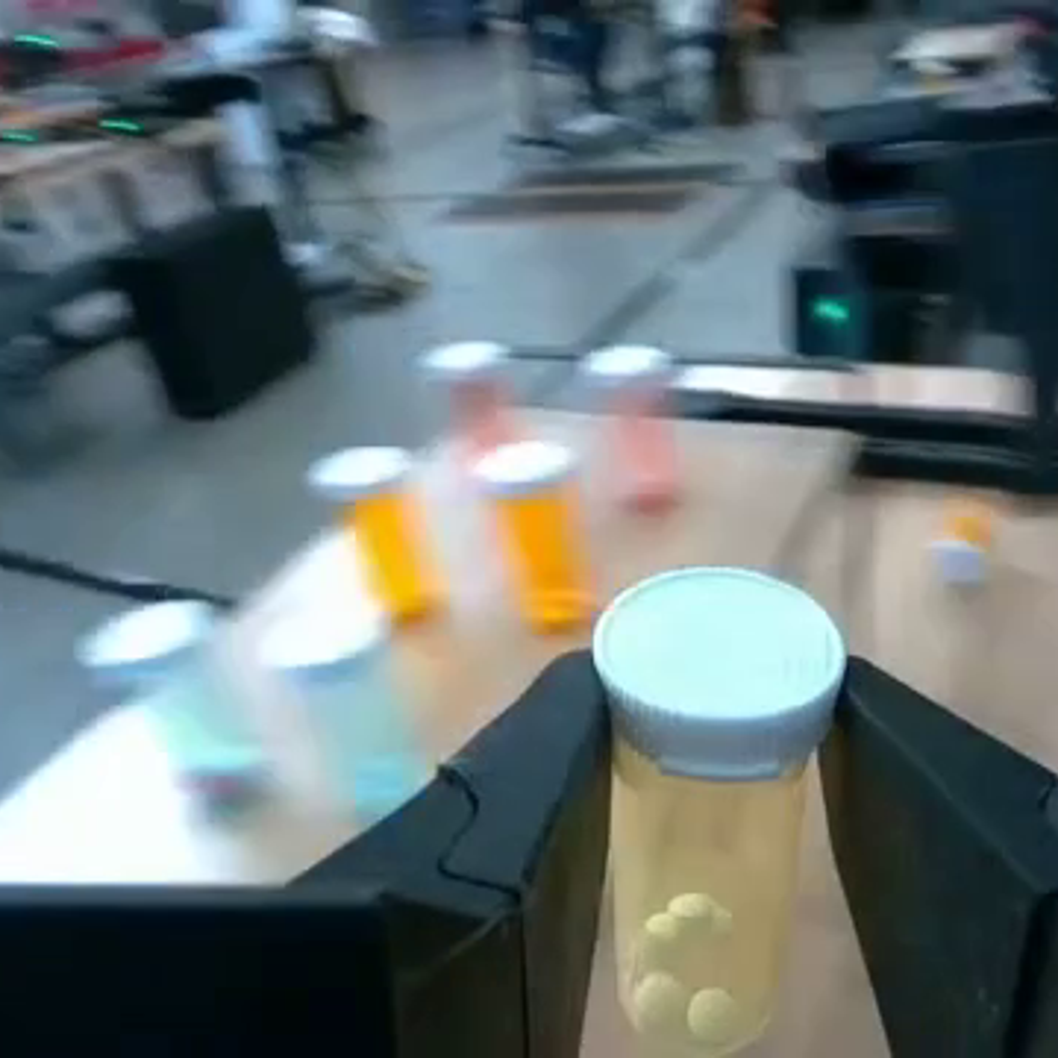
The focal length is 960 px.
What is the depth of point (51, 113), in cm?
330.0
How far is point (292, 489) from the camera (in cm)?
272.0
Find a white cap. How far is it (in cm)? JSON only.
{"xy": [718, 650], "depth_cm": 10.0}
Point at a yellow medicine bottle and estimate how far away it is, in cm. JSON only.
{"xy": [360, 474], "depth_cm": 31.8}
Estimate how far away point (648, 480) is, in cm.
38.5
